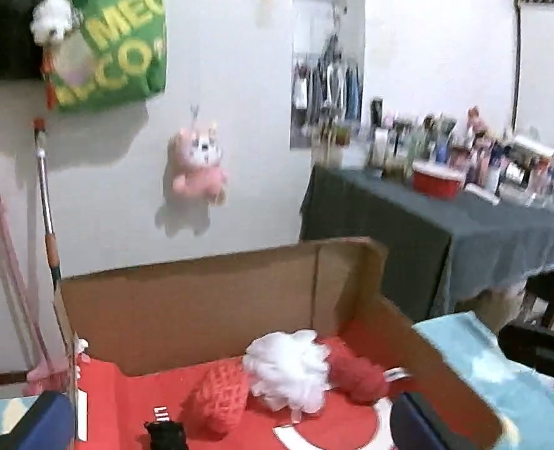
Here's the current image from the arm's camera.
The spot at pixel <206, 392> is at a depth of 13 inches.
The actual distance between the spot at pixel <372, 361> and the spot at pixel <74, 164> is close to 40 inches.
When the spot at pixel <74, 164> and the spot at pixel <134, 373> are compared by camera distance, the farther is the spot at pixel <74, 164>.
From the lens, the spot at pixel <372, 361> is about 17 inches away.
